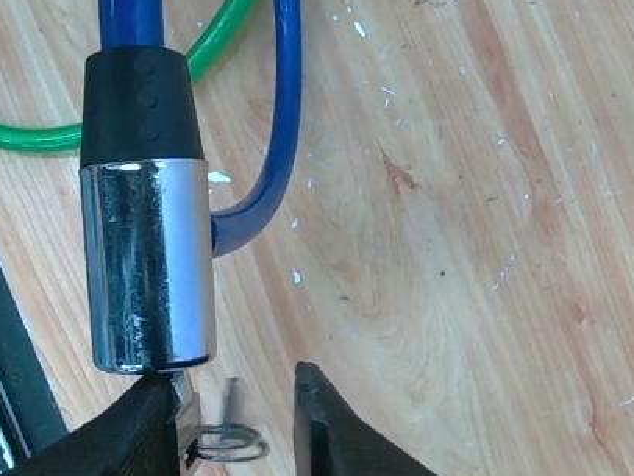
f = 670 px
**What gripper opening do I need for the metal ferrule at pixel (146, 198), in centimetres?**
2.3 cm.

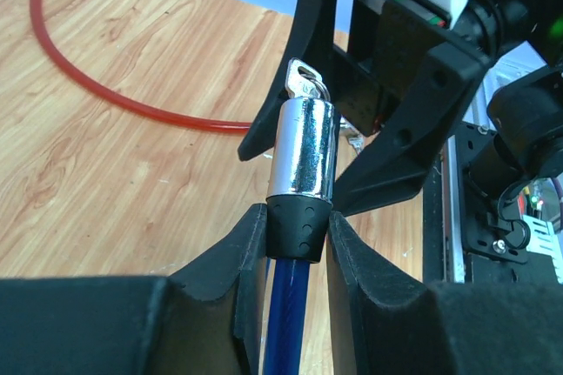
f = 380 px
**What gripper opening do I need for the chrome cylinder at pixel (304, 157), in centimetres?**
2.3 cm.

